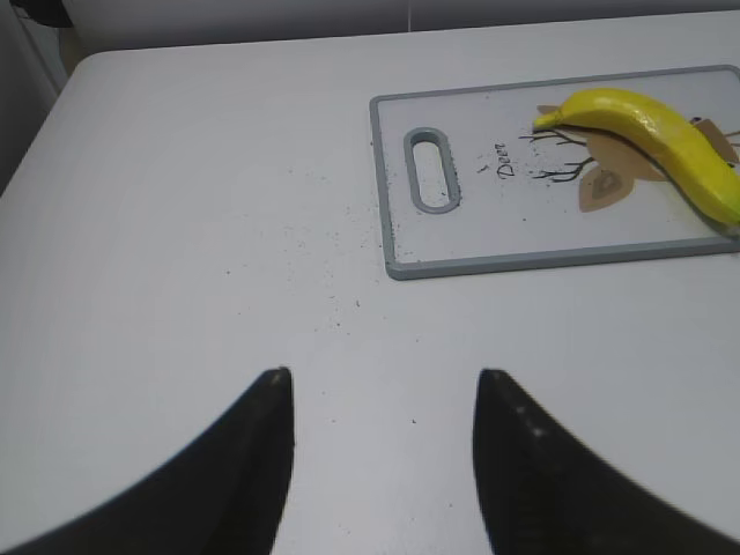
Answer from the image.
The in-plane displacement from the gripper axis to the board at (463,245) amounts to 6.4cm right and 6.8cm down.
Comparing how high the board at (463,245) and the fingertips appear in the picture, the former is higher.
